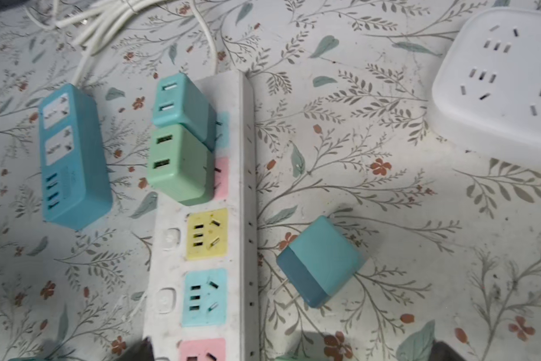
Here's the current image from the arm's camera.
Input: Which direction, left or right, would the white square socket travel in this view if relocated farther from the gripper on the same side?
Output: right
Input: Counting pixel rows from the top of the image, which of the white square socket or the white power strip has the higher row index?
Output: the white power strip
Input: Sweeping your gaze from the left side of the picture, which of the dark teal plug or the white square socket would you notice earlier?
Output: the dark teal plug
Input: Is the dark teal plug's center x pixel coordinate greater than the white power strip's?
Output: yes
